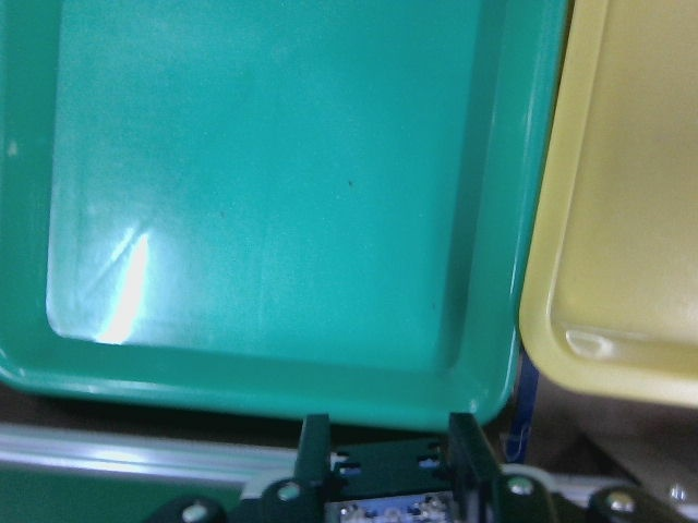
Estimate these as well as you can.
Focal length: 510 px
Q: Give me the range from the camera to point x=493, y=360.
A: 24.3 centimeters
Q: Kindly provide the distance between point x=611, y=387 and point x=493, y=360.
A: 5.6 centimeters
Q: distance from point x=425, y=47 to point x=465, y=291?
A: 12.2 centimeters
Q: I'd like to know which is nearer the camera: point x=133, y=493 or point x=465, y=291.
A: Point x=133, y=493
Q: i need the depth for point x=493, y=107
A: 24.9 centimeters
